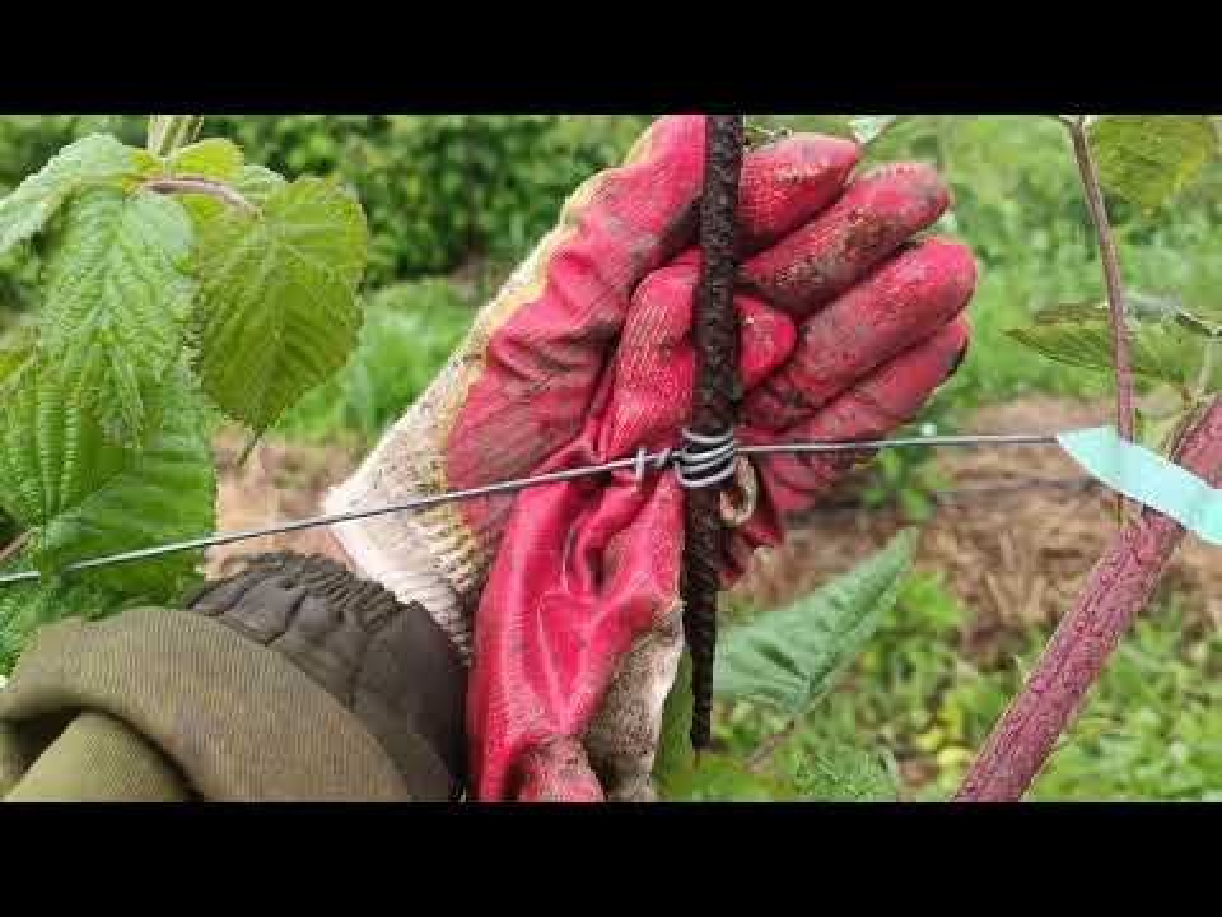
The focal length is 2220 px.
Question: How wide do my fingers need to spread to hold the green leaf near (x=278, y=299)?
Answer: 5.4 centimetres

